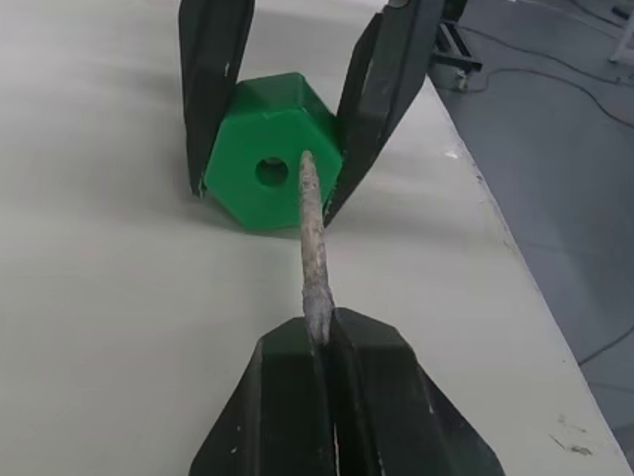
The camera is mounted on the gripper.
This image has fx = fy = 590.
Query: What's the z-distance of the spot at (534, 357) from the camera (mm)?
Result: approx. 137 mm
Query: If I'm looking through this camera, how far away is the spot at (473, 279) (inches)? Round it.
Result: approx. 6 in
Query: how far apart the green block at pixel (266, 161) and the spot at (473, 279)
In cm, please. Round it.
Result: approx. 6 cm
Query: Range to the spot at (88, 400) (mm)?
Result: approx. 98 mm
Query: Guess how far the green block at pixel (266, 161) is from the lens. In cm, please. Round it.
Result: approx. 14 cm
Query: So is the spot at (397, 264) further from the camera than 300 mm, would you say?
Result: no
